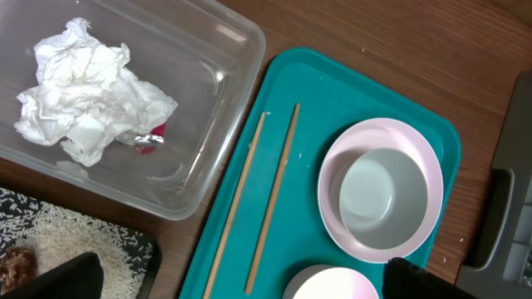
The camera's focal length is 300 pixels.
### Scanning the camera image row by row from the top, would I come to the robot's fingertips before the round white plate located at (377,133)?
No.

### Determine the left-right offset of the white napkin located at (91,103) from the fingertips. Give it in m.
It comes to 0.140 m to the left.

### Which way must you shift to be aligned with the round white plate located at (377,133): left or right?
Right.

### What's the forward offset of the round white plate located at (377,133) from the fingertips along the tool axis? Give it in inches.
I'd say 11.7 in.

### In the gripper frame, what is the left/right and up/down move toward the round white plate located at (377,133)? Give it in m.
Move the gripper 0.175 m to the right and 0.062 m down.

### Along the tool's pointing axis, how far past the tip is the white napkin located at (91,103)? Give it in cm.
19.4 cm more.

